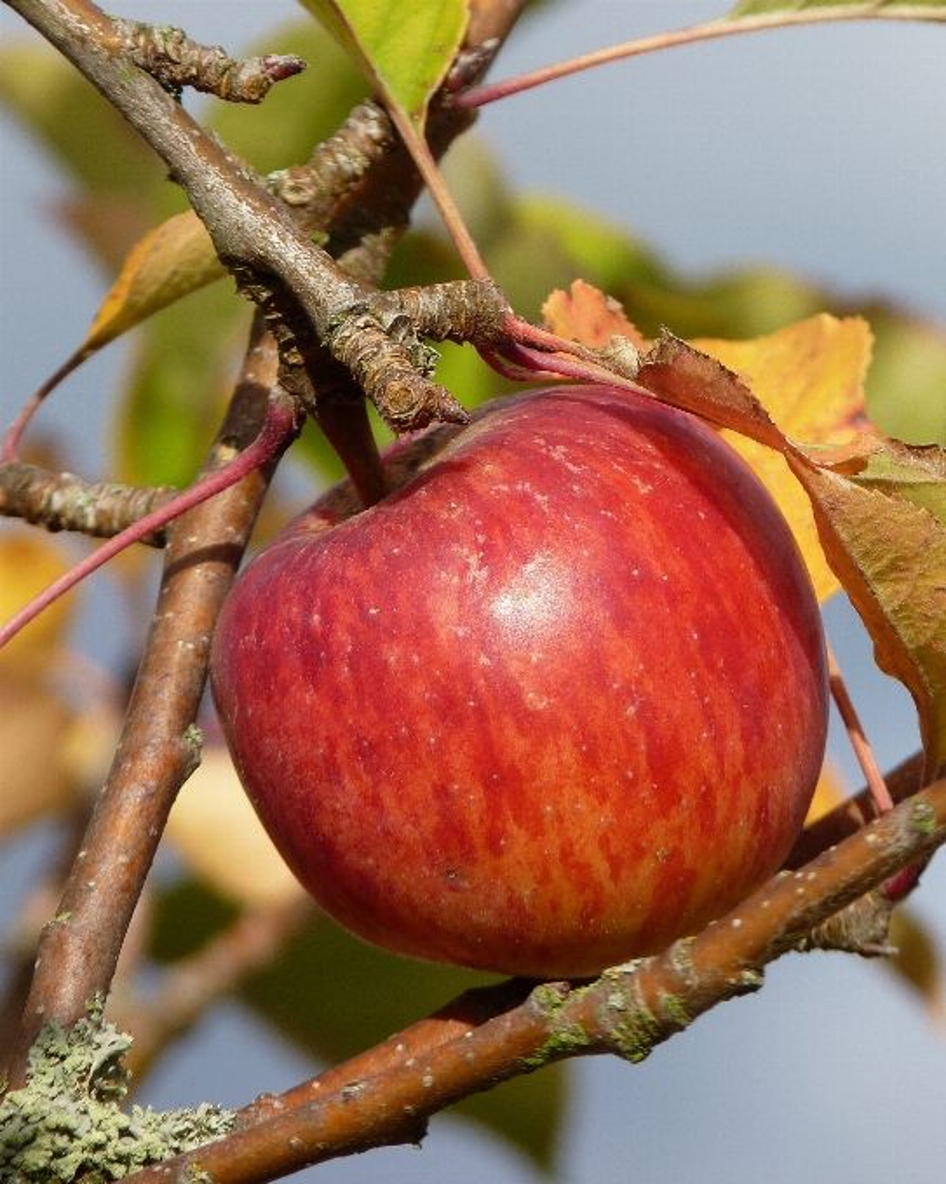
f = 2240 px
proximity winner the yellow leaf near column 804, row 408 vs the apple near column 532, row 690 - the apple
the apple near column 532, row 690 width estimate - 62 millimeters
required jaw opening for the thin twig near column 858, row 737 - 2 millimeters
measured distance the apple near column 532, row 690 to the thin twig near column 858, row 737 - 52 millimeters
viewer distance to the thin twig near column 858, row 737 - 262 millimeters
